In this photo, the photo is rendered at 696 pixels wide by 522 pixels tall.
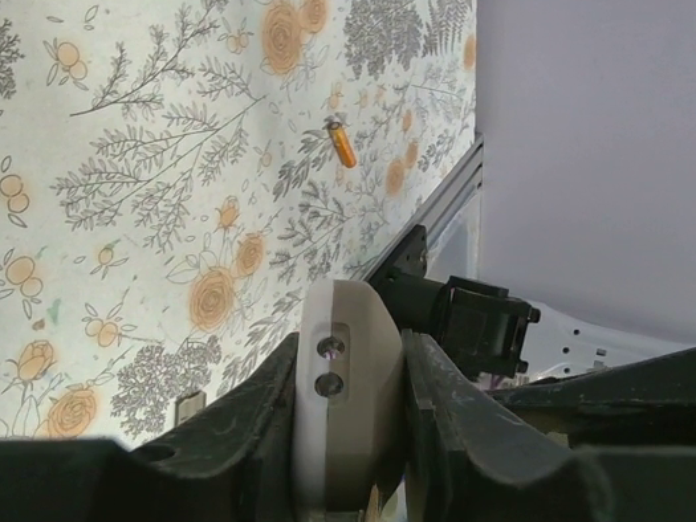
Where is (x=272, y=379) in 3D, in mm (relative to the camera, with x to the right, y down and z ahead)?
(-14, 22, 107)

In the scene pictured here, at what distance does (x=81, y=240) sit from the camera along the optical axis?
27.3 cm

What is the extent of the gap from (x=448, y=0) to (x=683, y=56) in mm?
264

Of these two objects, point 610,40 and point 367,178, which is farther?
point 610,40

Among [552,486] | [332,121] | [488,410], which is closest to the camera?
[552,486]

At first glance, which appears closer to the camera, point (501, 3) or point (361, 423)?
point (361, 423)

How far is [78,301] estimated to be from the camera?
0.914 ft

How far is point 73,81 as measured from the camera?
0.253m

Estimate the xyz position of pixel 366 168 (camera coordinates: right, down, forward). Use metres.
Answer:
(0.017, -0.081, 0.506)

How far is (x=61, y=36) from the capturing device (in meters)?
0.244

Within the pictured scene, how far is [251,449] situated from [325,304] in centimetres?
4.3

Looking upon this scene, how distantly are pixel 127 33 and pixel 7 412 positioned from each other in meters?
0.182

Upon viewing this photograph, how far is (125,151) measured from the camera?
28.4 cm

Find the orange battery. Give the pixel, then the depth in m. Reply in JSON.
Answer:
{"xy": [340, 146], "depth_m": 0.448}

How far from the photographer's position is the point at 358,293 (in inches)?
4.55

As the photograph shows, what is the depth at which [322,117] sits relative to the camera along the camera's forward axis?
16.92 inches

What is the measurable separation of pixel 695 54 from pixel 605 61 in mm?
91

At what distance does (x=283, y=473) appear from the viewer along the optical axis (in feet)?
0.306
